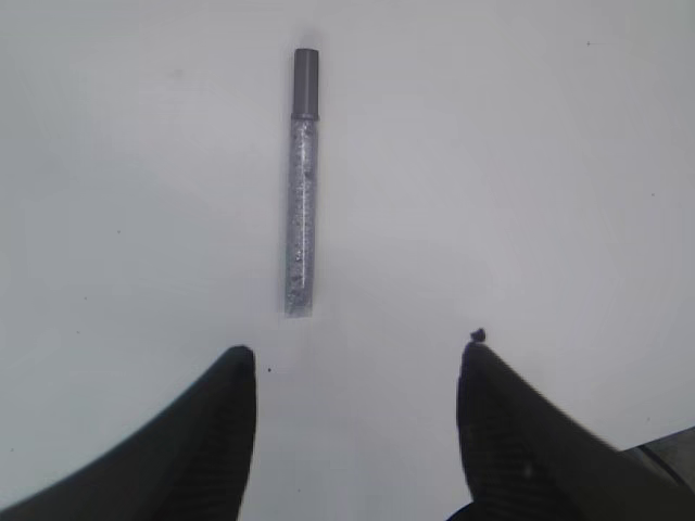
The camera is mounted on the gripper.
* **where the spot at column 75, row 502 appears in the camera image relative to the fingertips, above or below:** Below
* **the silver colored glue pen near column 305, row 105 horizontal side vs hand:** Left
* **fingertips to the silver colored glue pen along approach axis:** 16.1 cm
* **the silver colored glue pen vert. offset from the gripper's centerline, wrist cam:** 4.5 cm up
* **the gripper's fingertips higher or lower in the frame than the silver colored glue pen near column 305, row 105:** Lower
